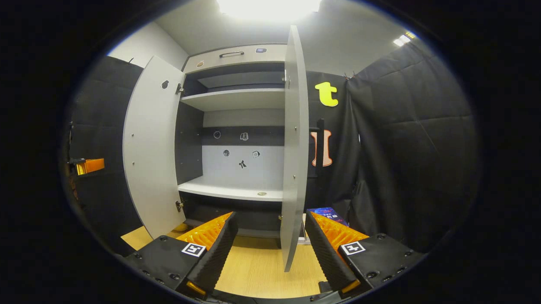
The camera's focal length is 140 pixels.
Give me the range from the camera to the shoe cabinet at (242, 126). Depth: 0.63 meters.
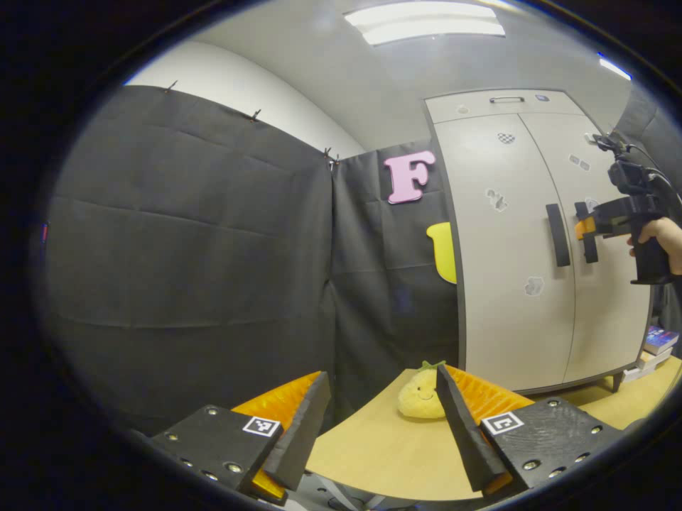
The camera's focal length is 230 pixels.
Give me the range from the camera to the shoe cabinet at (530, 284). Depth: 0.38 meters.
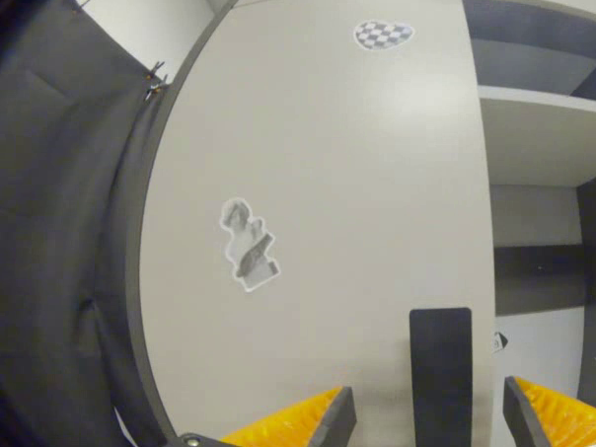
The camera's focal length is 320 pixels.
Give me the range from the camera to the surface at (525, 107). Depth: 0.22 meters.
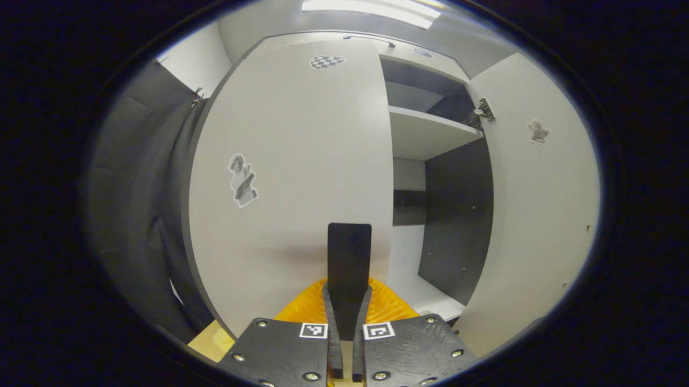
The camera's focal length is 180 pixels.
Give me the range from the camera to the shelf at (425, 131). Depth: 0.32 meters.
